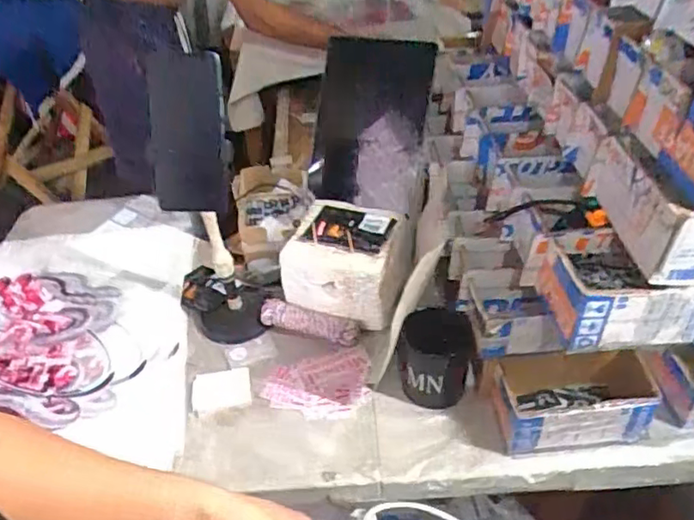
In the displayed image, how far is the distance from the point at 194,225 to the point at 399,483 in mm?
609

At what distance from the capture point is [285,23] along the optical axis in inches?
56.35

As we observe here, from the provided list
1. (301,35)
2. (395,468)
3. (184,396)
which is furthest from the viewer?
(301,35)

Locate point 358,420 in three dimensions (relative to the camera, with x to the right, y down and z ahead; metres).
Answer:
(0.014, 0.195, 0.724)

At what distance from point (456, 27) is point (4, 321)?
1271 millimetres

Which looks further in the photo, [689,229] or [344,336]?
[344,336]

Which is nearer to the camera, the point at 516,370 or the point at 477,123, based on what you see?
the point at 516,370

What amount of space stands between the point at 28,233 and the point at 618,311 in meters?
0.966

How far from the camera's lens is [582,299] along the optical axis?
52.2 cm

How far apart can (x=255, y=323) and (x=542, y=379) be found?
15.59 inches

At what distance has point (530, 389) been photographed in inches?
28.00

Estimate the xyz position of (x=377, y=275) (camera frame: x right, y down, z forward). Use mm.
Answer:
(39, 20, 767)

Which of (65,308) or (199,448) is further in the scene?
(65,308)

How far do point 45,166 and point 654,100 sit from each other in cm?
241.5

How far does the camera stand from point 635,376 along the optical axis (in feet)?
2.410

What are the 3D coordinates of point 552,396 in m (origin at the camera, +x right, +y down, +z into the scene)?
(0.244, 0.161, 0.709)

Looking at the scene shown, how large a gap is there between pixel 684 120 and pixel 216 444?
0.588 meters

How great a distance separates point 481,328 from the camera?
0.625 metres

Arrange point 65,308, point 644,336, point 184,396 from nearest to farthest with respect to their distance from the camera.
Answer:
point 644,336, point 184,396, point 65,308

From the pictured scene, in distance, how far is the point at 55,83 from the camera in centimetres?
206.9

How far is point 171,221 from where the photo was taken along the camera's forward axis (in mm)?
1092

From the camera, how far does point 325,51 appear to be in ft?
4.128

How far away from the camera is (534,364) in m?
0.682
